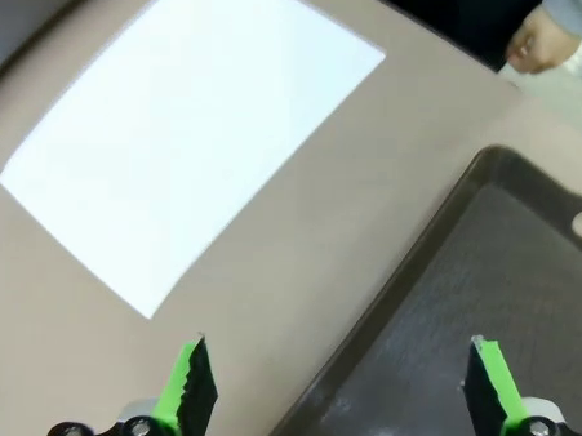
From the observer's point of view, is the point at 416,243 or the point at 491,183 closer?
the point at 416,243

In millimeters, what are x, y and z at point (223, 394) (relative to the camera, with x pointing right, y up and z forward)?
(-51, -128, 322)

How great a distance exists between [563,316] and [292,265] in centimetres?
22.2

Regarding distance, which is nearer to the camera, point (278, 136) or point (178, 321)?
point (178, 321)

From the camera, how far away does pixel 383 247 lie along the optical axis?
1.156ft

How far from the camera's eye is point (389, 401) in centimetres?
31.0

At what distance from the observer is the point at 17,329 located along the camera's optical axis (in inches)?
13.41

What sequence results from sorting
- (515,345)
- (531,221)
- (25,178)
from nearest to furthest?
(515,345) → (531,221) → (25,178)

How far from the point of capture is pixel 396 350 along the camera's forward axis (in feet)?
1.058

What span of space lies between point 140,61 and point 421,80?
10.49 inches

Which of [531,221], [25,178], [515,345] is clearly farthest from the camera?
[25,178]

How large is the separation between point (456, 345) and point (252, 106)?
257 mm

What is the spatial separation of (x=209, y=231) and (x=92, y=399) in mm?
164

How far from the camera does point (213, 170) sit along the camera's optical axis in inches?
14.86

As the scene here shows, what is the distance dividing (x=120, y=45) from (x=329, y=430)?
1.295ft

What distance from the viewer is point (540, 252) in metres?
0.341

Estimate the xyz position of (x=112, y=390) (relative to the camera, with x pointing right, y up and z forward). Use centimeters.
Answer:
(-13.9, -13.1, 32.4)

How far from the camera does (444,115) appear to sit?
0.388 m

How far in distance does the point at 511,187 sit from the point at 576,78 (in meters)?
1.479

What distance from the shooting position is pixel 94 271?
354mm

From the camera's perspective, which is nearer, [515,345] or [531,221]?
[515,345]

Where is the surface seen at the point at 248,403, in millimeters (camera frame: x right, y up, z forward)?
(-33, -133, 319)

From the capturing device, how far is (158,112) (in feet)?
1.302
